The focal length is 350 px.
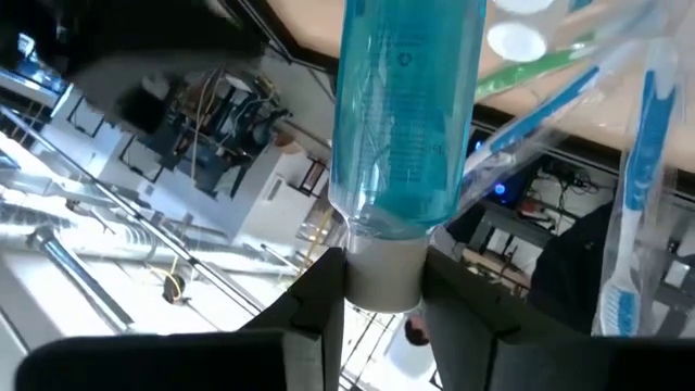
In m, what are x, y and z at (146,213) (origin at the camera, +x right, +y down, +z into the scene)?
(-2.649, 0.182, 4.531)

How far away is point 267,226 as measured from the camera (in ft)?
15.786

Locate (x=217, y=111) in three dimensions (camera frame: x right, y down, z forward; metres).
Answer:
(-1.639, -1.087, 4.332)

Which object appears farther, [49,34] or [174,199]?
[174,199]

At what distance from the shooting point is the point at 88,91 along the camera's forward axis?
142 mm

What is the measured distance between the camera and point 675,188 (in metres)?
0.312

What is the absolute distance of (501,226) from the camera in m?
2.451

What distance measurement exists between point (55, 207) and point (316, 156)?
10.365 ft

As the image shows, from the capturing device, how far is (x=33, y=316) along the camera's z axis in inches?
122.10

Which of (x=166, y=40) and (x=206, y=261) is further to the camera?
(x=206, y=261)

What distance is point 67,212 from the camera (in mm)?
4132

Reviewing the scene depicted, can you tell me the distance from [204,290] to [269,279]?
0.829 meters

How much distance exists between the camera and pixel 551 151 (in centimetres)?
35.8

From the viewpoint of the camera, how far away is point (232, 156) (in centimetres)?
440.2

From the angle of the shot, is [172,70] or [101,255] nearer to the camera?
[172,70]

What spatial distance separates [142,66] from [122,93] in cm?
3.0

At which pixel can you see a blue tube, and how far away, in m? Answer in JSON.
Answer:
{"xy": [411, 109], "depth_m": 0.081}

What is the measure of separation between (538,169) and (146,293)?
13.810 feet
